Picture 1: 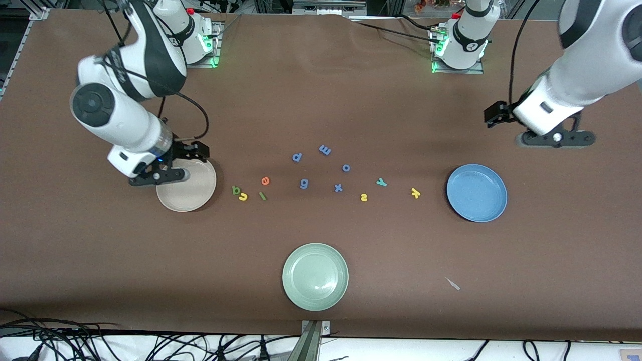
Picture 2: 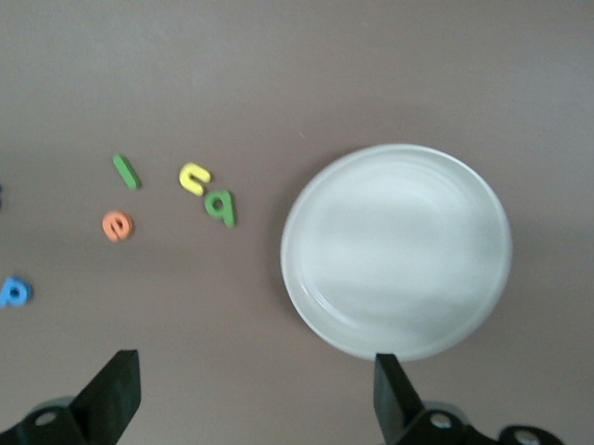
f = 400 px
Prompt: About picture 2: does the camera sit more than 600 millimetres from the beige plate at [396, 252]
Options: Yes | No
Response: No

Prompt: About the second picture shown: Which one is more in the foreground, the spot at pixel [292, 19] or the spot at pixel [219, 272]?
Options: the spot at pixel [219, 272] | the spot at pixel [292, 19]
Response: the spot at pixel [292, 19]

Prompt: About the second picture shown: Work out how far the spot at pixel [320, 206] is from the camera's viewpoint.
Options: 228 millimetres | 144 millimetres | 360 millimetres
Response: 360 millimetres

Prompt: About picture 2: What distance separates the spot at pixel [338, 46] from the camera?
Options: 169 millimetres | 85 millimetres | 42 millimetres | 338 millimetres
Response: 338 millimetres

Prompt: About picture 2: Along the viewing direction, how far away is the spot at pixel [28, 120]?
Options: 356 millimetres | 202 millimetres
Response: 356 millimetres

